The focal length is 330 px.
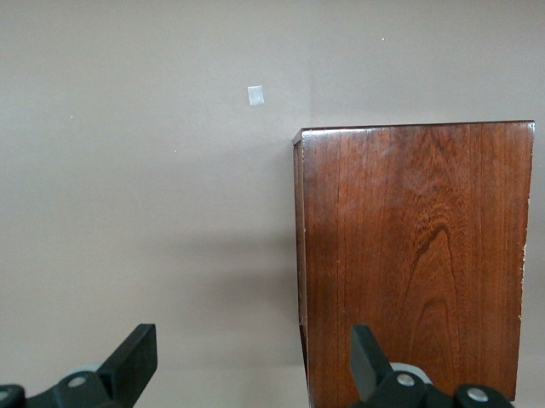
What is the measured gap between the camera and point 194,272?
1.954 ft

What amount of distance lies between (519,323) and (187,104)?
0.562 m

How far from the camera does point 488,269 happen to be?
0.379m

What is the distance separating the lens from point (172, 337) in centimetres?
61.4

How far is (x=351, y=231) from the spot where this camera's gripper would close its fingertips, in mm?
231

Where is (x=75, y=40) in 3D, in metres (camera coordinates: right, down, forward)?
(-0.328, -0.275, 0.537)

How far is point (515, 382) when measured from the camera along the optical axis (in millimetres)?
400

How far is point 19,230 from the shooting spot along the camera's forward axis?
0.583 metres

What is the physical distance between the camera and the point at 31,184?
57.1cm

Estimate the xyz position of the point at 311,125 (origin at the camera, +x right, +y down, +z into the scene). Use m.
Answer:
(0.061, -0.140, 0.560)

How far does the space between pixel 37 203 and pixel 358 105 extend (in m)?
0.584

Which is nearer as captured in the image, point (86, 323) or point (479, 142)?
point (479, 142)

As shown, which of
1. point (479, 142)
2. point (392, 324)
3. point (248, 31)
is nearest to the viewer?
point (479, 142)

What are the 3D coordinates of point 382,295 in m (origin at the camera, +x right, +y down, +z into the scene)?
(0.125, 0.102, 0.383)

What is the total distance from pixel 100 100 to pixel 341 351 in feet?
1.763

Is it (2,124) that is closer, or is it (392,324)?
(392,324)

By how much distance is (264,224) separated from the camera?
22.99 inches

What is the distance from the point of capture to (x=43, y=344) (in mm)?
614

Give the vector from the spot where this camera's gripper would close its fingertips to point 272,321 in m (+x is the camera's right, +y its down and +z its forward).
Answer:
(0.006, 0.149, 0.446)

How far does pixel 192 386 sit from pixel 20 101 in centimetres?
59.3

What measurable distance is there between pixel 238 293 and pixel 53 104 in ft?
1.496

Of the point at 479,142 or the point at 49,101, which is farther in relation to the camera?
the point at 49,101

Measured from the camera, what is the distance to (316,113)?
55.7 centimetres

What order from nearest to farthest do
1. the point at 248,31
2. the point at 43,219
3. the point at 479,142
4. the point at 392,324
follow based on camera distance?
the point at 479,142 → the point at 392,324 → the point at 248,31 → the point at 43,219

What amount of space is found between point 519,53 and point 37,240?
2.919ft

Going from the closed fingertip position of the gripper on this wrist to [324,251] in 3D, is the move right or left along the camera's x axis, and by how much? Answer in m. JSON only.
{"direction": "right", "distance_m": 0.066}

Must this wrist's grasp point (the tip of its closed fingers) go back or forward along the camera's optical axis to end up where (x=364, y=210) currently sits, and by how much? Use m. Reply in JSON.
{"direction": "forward", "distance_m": 0.204}
